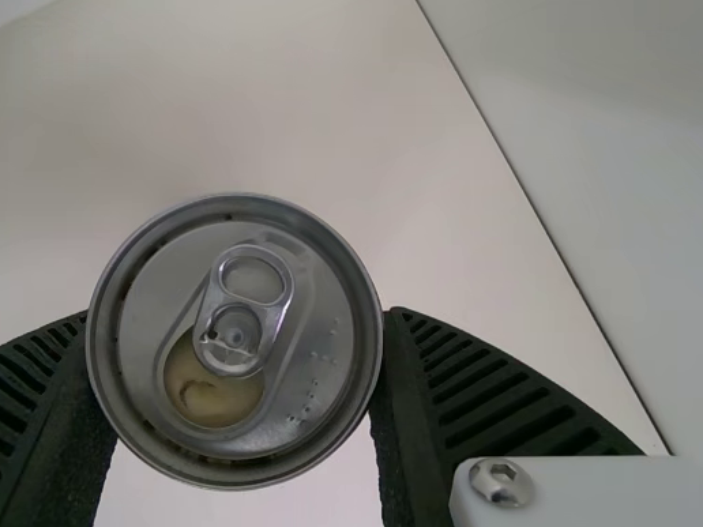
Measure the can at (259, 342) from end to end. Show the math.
Physical size ~ 5.3 cm
Endpoints: (86, 336), (380, 347)
Size in pixels = sqrt((380 - 86)**2 + (347 - 336)**2) = 294 px
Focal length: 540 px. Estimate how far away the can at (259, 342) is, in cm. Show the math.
Distance = focal length * physical size / size in pixels = 540 * 5.3 / 294 = 9.7 cm
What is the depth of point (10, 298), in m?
0.259
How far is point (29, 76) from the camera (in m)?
0.264
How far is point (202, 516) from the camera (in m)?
0.253
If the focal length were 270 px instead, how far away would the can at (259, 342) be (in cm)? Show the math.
Distance = focal length * physical size / size in pixels = 270 * 5.3 / 294 = 4.9 cm
